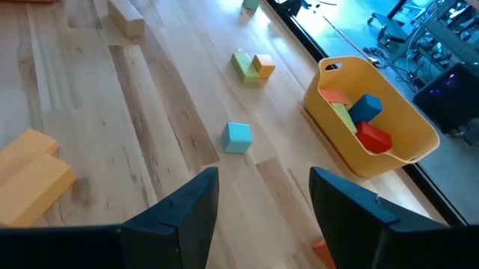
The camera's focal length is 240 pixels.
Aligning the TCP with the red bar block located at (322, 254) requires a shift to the right.
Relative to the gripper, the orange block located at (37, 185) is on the left.
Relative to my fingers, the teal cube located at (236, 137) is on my left.
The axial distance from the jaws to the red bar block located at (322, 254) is one hundred seventeen millimetres.
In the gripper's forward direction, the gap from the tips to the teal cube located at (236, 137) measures one hundred eighty-nine millimetres.
